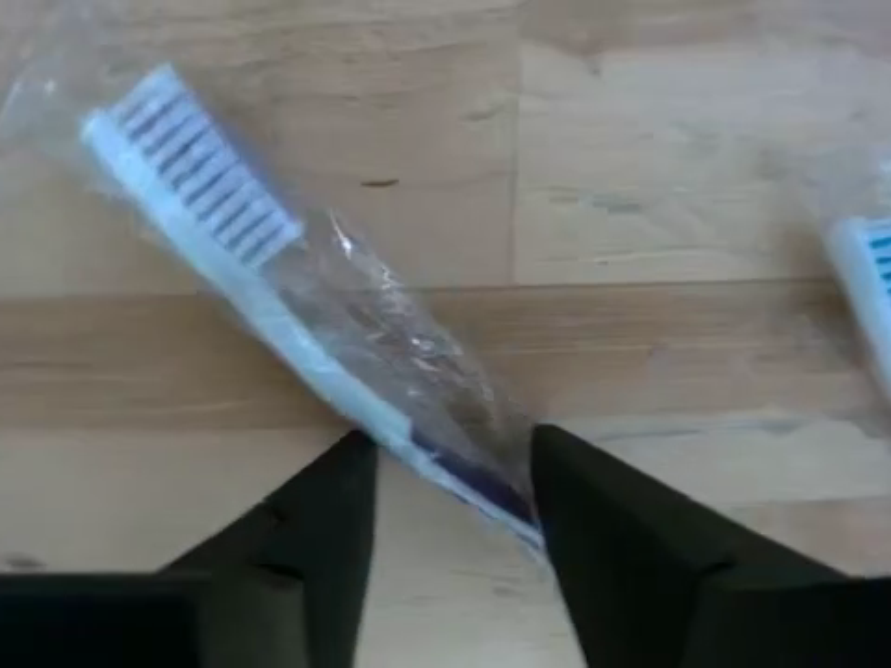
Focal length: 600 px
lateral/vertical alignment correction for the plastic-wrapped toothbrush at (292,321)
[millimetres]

left 26; up 26

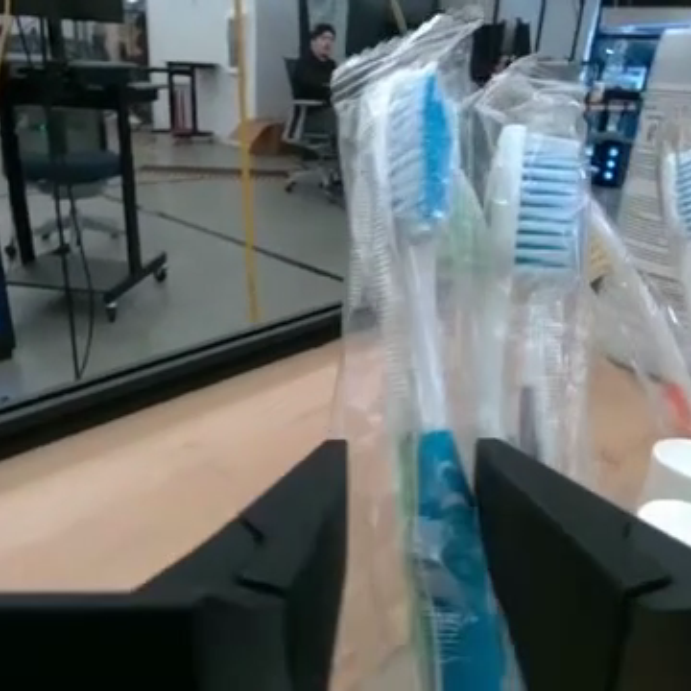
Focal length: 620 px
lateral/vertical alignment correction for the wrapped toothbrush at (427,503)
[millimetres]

right 3; down 6

